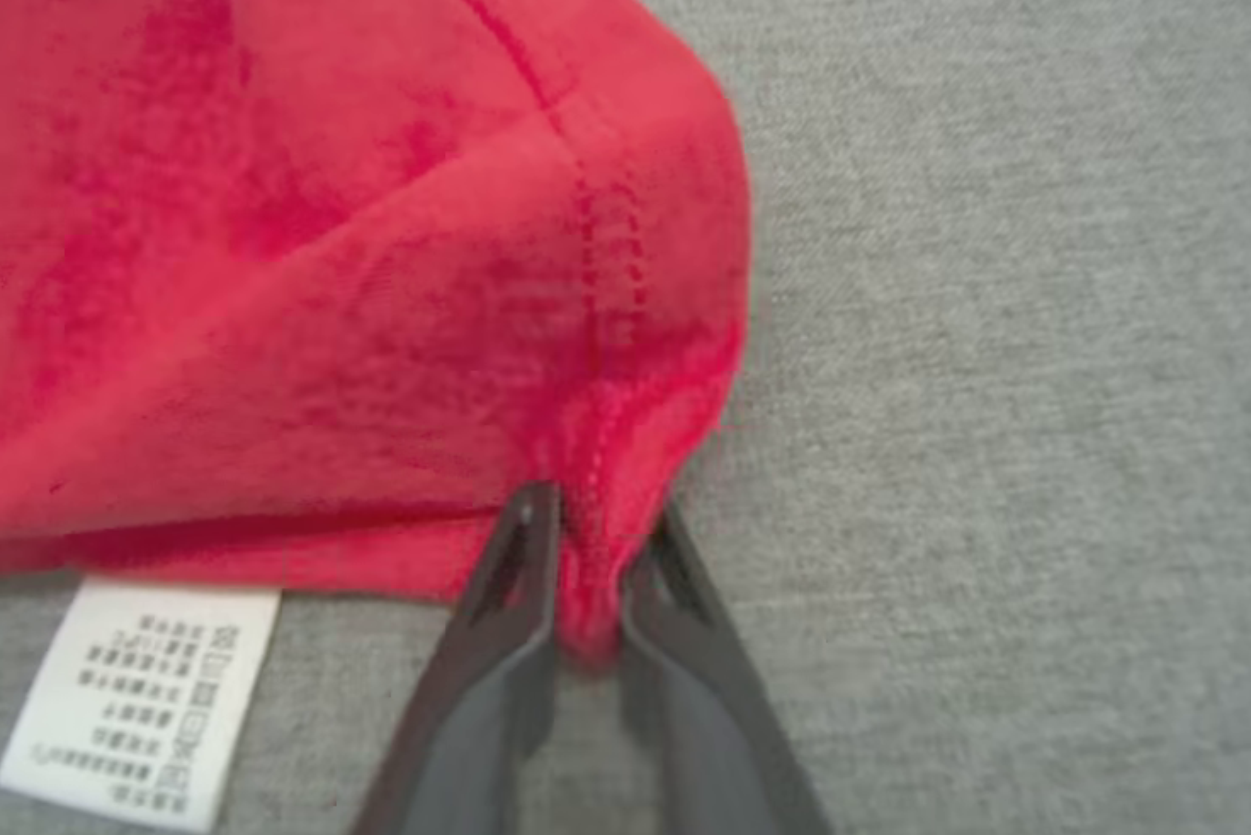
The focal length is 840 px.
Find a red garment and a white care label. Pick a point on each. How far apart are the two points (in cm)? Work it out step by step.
Red garment: at (113, 206), depth ≈ 10.1 cm
White care label: at (126, 730), depth ≈ 9.0 cm
Offset across the image ≈ 6.0 cm
Depth offset = 10.1 - 9.0 = 1.1 cm
Straight-line distance = √(offset across the image² + depth offset²) = √(6.0² + 1.1²) = 6.1 cm
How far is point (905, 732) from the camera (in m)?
0.080
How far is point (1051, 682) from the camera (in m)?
0.080
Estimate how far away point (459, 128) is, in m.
0.093
